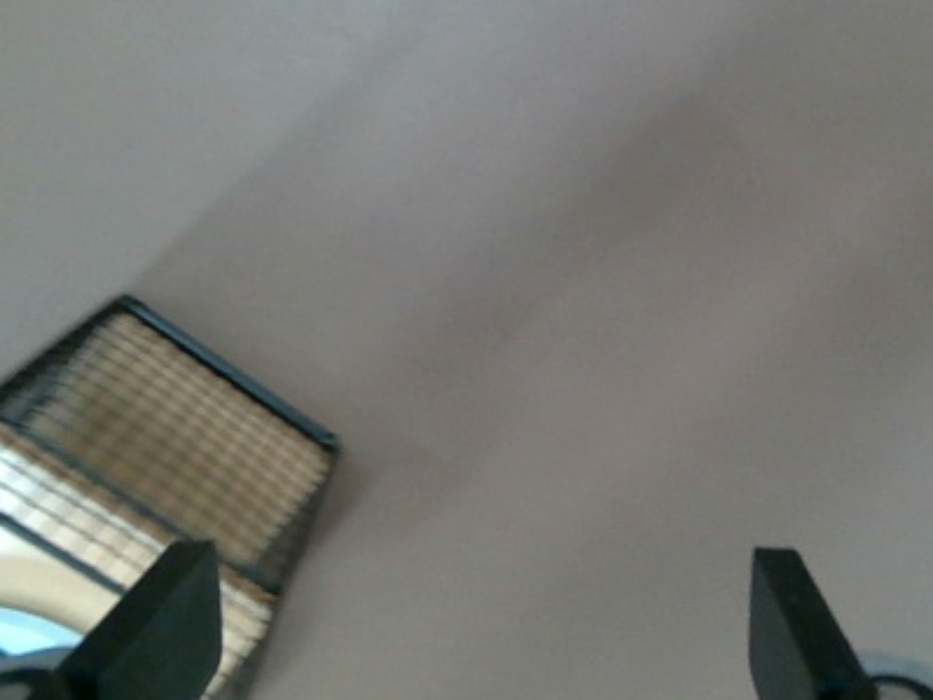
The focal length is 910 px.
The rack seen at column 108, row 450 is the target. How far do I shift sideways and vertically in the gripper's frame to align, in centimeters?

It's 20.5cm left and 7.4cm down.

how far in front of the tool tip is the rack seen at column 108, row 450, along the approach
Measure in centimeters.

About 27.0cm.

